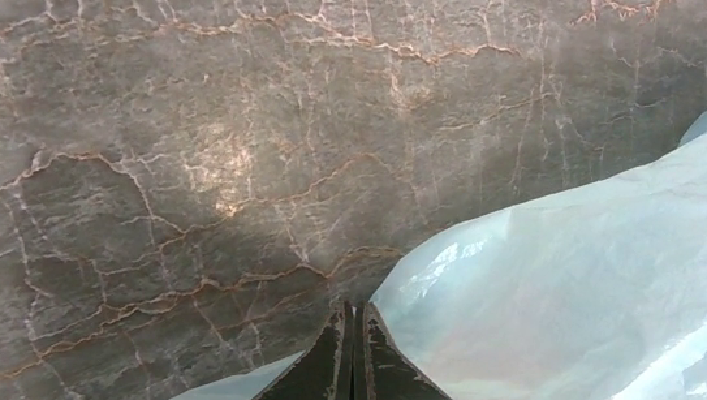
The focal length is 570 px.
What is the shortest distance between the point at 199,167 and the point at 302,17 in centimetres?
4.1

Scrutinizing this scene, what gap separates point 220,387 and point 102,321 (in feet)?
0.114

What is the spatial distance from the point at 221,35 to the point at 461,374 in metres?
0.110

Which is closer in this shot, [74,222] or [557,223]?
[74,222]

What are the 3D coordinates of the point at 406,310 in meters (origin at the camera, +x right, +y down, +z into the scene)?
(0.015, 0.031, 0.158)

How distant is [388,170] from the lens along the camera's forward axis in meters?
0.152

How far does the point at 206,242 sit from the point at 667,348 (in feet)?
0.443

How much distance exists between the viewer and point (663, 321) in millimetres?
164

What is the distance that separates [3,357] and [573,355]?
0.145m

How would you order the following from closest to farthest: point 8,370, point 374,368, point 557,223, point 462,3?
1. point 374,368
2. point 8,370
3. point 462,3
4. point 557,223

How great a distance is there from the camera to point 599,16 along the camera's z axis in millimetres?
179

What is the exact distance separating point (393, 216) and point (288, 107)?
0.143 ft

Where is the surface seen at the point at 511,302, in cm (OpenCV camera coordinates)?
(4.7, 3.1, 16.6)

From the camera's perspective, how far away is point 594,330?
164 mm

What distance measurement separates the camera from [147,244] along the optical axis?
12.5 cm

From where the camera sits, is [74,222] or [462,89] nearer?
[74,222]

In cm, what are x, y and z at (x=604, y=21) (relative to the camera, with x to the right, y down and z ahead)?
(7.9, -5.6, 18.0)

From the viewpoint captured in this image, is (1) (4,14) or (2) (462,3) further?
(2) (462,3)

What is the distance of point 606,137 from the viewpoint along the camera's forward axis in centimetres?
19.5

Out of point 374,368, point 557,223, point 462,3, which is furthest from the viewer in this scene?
point 557,223

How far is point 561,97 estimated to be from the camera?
17.9 centimetres

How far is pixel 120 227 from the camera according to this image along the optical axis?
12.1 centimetres

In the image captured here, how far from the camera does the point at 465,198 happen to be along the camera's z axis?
0.552 ft
